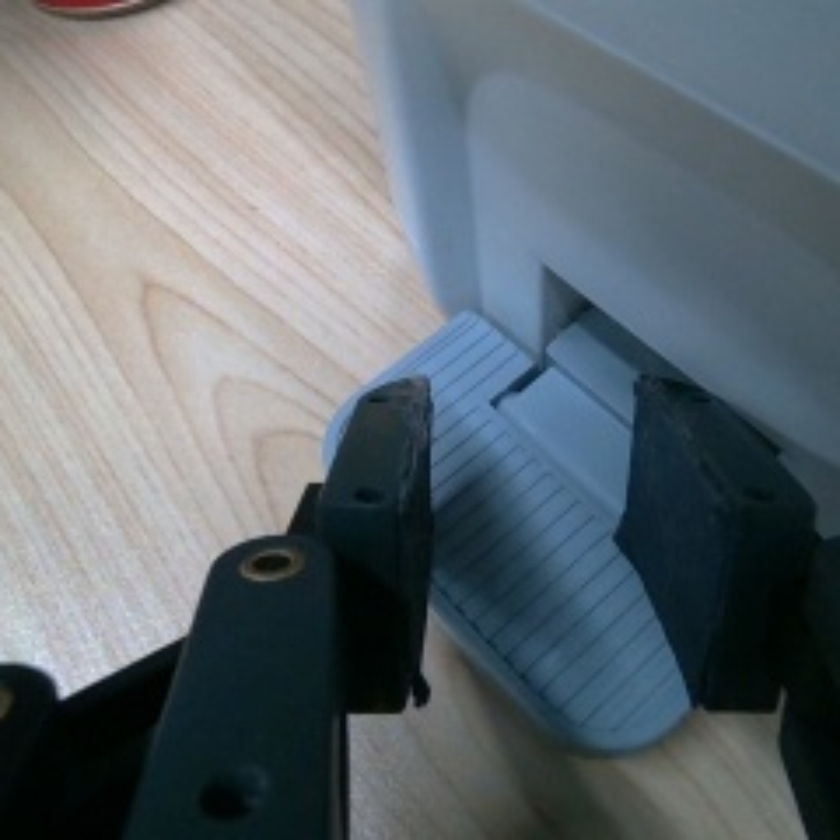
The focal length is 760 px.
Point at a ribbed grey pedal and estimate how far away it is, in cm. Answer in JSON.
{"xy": [540, 603], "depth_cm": 10.0}
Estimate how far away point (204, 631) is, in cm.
6.0
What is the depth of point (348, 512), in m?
0.072
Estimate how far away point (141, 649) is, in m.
0.122
